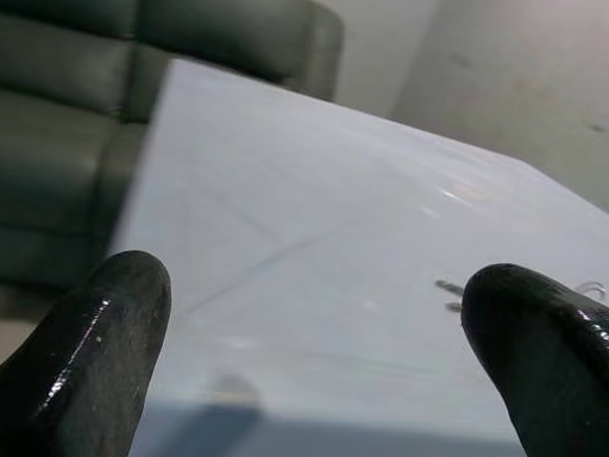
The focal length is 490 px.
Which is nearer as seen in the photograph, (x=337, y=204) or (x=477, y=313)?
(x=477, y=313)

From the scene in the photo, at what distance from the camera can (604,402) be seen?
0.212 feet

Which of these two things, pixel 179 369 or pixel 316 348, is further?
pixel 316 348

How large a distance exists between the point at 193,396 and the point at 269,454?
3.6cm

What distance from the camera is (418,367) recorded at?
21.8 centimetres

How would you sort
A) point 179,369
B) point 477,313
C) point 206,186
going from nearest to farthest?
point 477,313 → point 179,369 → point 206,186

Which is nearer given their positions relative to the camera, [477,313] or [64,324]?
[64,324]

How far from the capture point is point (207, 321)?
0.630 ft

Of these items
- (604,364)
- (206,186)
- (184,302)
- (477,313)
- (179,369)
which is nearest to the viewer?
(604,364)

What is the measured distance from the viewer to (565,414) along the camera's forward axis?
72mm

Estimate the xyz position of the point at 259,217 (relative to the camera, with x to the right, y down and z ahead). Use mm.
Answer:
(-29, -7, 314)

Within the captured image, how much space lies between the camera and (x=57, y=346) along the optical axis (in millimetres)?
63

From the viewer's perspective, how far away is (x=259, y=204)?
1.097ft

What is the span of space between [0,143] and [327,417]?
1.013 metres

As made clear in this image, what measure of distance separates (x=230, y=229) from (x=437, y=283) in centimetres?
13.6

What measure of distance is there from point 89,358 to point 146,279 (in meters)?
0.027

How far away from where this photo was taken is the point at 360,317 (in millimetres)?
241

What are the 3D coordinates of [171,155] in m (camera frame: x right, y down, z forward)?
(-0.101, -0.056, 0.366)

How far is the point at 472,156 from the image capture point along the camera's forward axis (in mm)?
822

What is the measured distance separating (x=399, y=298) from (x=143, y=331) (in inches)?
8.22

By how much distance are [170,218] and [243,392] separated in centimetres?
13.2

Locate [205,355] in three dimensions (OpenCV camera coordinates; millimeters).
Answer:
(-36, 46, 173)

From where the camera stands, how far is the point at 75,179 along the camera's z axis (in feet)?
3.229
